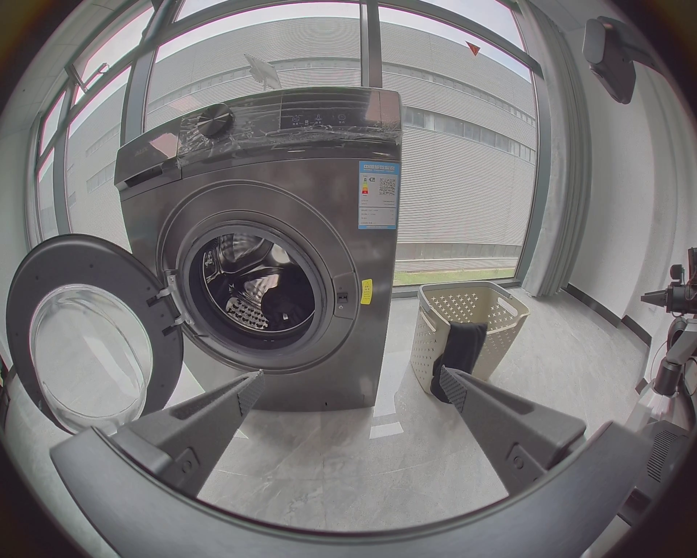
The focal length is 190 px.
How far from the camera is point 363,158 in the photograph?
25.8cm

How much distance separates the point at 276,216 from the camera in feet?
0.963

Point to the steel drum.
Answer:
(235, 273)

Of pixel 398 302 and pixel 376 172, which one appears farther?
pixel 398 302

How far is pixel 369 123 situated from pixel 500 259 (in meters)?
1.651

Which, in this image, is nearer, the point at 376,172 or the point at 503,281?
the point at 376,172

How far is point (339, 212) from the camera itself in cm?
29.3

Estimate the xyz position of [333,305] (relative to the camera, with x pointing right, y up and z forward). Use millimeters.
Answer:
(-29, -54, 376)

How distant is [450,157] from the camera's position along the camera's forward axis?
0.951 meters

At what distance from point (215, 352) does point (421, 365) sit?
0.668 meters

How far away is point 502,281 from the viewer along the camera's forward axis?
4.409 ft

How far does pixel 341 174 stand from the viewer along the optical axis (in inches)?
10.47

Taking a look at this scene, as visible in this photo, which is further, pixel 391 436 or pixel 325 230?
pixel 391 436

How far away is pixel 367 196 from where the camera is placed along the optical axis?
285 millimetres

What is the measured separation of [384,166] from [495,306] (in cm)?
73.1

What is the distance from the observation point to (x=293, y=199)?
27.9 centimetres

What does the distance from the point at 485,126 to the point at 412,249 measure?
1.026 metres

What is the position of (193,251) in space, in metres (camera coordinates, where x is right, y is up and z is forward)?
(-0.295, 0.051, 0.297)
